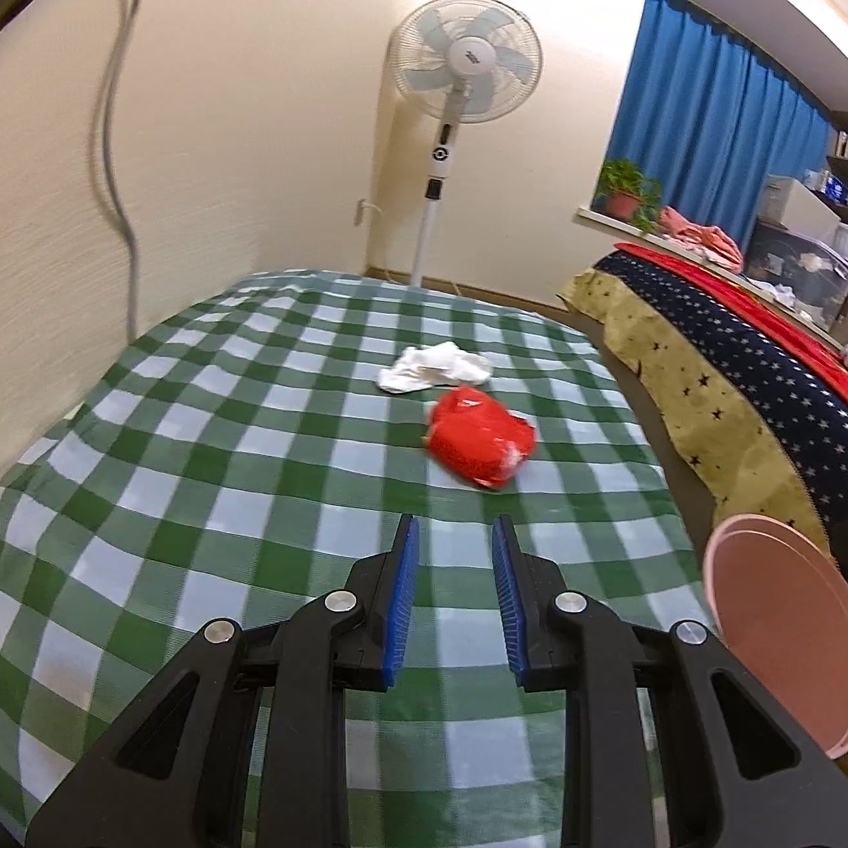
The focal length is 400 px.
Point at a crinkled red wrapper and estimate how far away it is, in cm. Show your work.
Position in the image: (483, 443)
Edge pixels: (433, 408), (518, 465)
Span in pixels = sqrt((518 - 433)^2 + (465 - 408)^2) = 102 px
True span: about 6.9 cm
Depth = focal length * true span / span in pixels = 400 * 6.9 / 102 = 27.1 cm
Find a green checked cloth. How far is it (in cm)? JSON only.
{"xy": [237, 460], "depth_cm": 21.5}
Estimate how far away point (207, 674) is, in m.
0.051
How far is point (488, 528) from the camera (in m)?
0.226
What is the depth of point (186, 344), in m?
0.290
